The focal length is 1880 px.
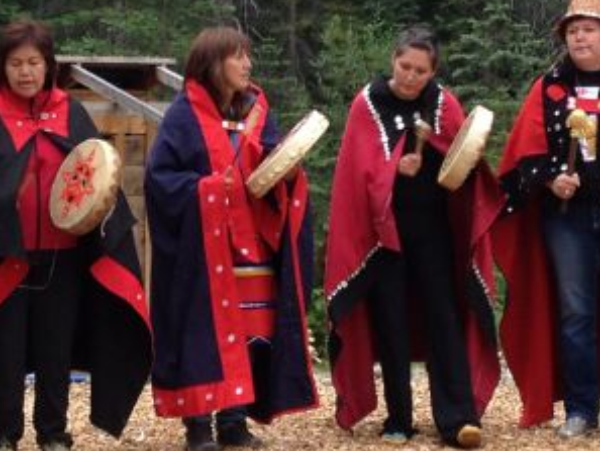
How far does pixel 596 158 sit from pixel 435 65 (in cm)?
72

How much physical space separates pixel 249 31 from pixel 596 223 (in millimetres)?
16048

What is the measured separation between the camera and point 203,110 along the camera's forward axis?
288 inches

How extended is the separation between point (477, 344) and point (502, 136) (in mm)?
9214

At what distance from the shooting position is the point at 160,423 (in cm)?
858

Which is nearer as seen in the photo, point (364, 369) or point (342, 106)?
point (364, 369)

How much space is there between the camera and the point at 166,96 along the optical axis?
1362cm

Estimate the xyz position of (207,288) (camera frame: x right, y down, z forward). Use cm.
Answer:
(-35, 24, 718)

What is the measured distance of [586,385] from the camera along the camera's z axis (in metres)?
7.49

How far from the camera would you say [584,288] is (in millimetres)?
7438

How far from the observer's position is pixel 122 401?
7.09 m

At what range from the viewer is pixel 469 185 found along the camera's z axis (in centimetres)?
751

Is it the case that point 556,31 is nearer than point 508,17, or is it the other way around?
point 556,31

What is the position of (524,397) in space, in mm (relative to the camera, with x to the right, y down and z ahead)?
(917, 704, 7781)

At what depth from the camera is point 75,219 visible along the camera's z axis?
6687 millimetres

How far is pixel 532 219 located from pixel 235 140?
125cm

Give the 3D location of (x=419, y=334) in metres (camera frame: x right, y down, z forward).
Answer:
(0.48, 0.44, 7.64)

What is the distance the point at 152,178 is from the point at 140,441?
123 cm

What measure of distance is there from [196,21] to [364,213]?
43.1 feet

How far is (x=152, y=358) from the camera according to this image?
7.14 meters
